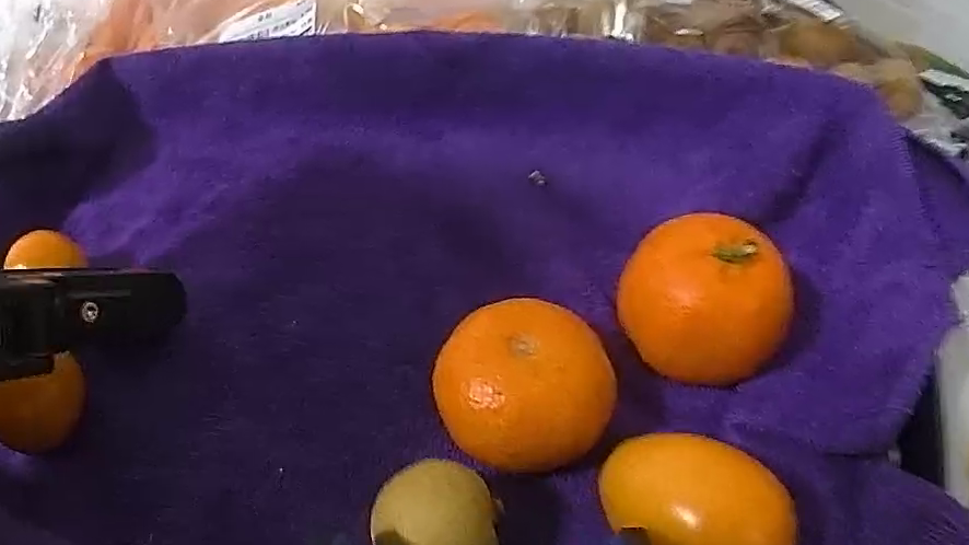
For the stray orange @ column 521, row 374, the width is 0.038 m.
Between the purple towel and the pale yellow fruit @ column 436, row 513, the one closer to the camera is the pale yellow fruit.
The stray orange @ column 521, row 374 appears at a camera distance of 0.139 m.
